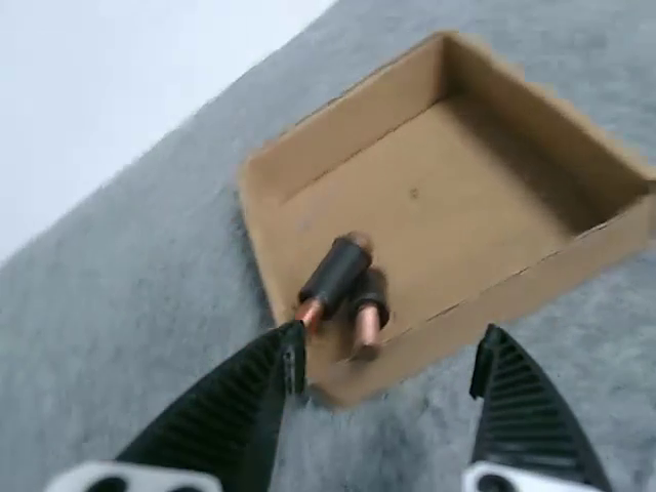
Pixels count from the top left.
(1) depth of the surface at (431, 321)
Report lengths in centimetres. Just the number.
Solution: 17.4
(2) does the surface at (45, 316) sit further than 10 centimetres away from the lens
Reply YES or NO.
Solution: YES
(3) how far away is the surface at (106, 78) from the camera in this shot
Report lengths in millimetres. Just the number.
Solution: 391
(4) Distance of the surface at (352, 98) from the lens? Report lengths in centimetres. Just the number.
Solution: 27.0
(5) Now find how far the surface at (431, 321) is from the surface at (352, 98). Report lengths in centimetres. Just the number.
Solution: 15.2
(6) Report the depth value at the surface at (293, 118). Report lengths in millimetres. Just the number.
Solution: 359
